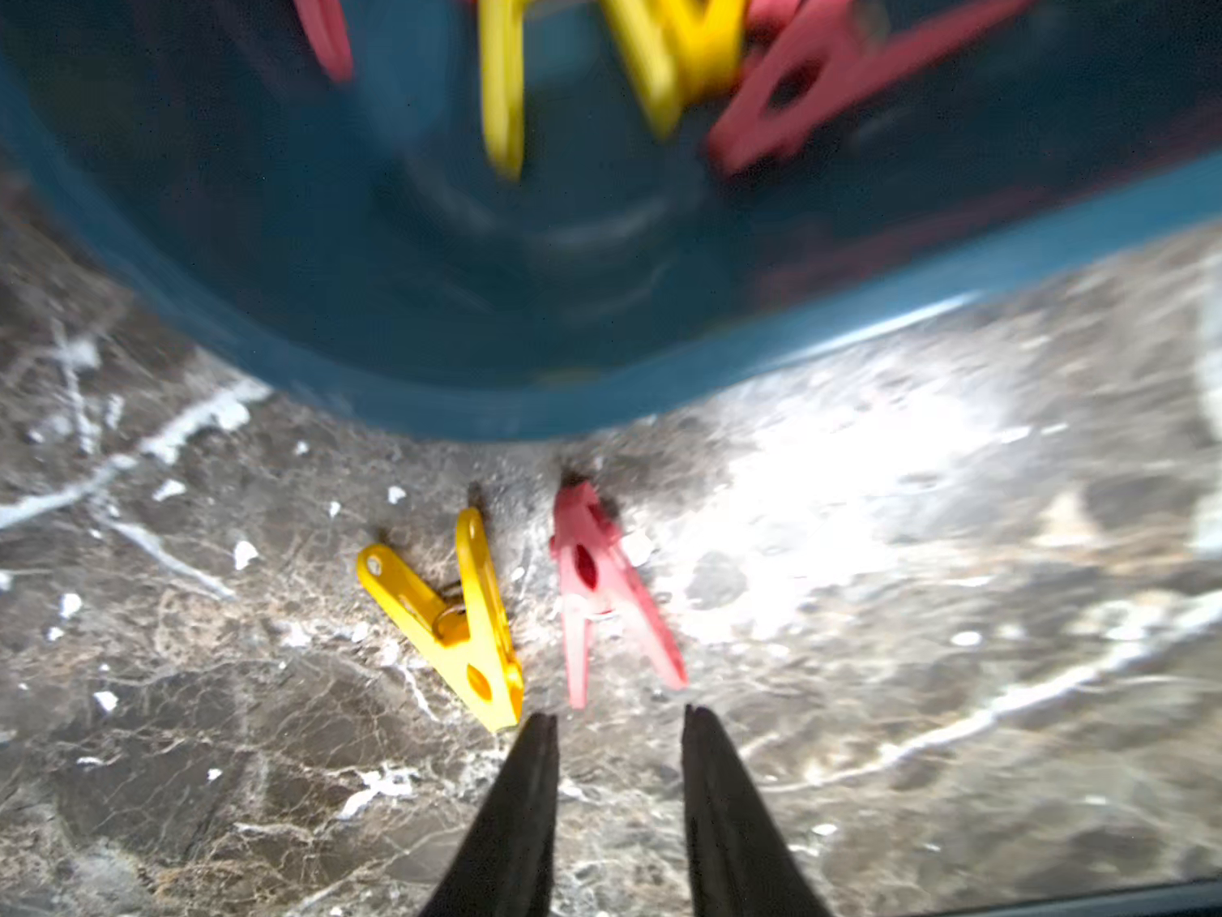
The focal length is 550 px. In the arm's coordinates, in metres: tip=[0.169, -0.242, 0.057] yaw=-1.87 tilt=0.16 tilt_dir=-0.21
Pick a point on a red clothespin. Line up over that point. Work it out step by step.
Red clothespin: at (601, 584)
Spot straight below the gripper: (614, 606)
Gap right in the image ~ -0.003 m
Gap up in the image ~ 0.005 m
Image right, in the arm's axes = (cos(yaw), sin(yaw)) = (cos(-1.87), sin(-1.87)) = (-0.295, -0.956)
Image up, in the arm's axes = (-sin(yaw), cos(yaw)) = (0.956, -0.295)
Move = gap right * image right + gap up * image up = -0.003 * (-0.295, -0.956) + 0.005 * (0.956, -0.295) = (0.006, 0.001) m
Goal = tip + move = (0.169, -0.242) + (0.006, 0.001) = (0.175, -0.241) m
Length of the move = sqrt(0.006**2 + 0.001**2) = 0.006 m
Lined up to begin with (within 0.02 m)? 0.006 < 0.02, so yes
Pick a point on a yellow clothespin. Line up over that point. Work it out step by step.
Yellow clothespin: at (460, 638)
Spot straight below the gripper: (614, 606)
Gap right in the image ~ -0.037 m
Gap up in the image ~ -0.011 m
Image right, in the arm's axes = (cos(yaw), sin(yaw)) = (cos(-1.87), sin(-1.87)) = (-0.295, -0.956)
Image up, in the arm's axes = (-sin(yaw), cos(yaw)) = (0.956, -0.295)
Move = gap right * image right + gap up * image up = -0.037 * (-0.295, -0.956) + (-0.011) * (0.956, -0.295) = (0.000, 0.039) m
Goal = tip + move = (0.169, -0.242) + (0.000, 0.039) = (0.169, -0.203) m
Length of the move = sqrt(0.000**2 + 0.039**2) = 0.039 m
Lined up to begin with (within 0.02 m)? 0.039 >= 0.02, so no
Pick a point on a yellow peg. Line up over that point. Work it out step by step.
Yellow peg: at (709, 54)
Spot straight below the gripper: (614, 606)
Gap right in the image ~ 0.017 m
Gap up in the image ~ 0.105 m
Image right, in the arm's axes = (cos(yaw), sin(yaw)) = (cos(-1.87), sin(-1.87)) = (-0.295, -0.956)
Image up, in the arm's axes = (-sin(yaw), cos(yaw)) = (0.956, -0.295)
Move = gap right * image right + gap up * image up = 0.017 * (-0.295, -0.956) + 0.105 * (0.956, -0.295) = (0.095, -0.047) m
Goal = tip + move = (0.169, -0.242) + (0.095, -0.047) = (0.264, -0.289) m
Length of the move = sqrt(0.095**2 + (-0.047)**2) = 0.106 m
Lined up to begin with (within 0.02 m)? 0.106 >= 0.02, so no
